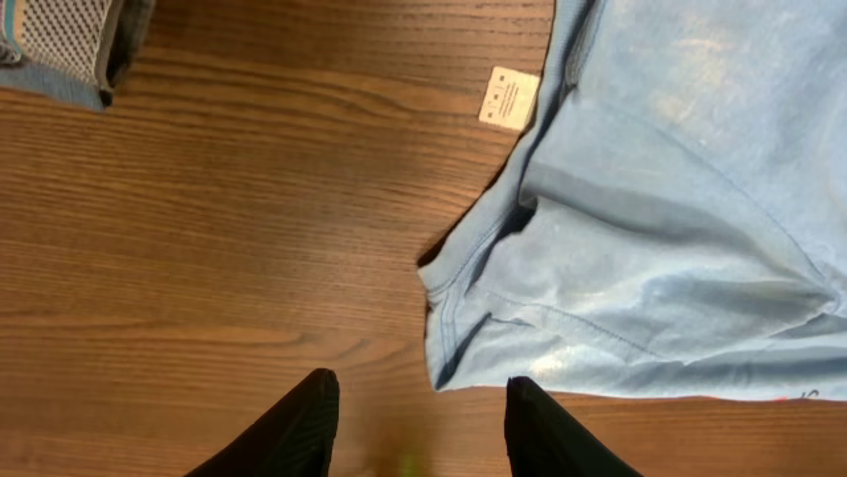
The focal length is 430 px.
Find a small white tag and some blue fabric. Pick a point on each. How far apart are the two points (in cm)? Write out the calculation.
Small white tag: pixel (512, 85), depth ≈ 20.2 cm
Blue fabric: pixel (659, 292), depth ≈ 26.6 cm
Gap across the image ≈ 14.9 cm
Depth gap = 26.6 − 20.2 = 6.4 cm
Total distance = √(gap across the image² + depth gap²) = √(14.9² + 6.4²) = 16.2 cm
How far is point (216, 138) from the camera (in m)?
0.21
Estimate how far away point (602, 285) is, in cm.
26.1
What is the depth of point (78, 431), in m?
0.32
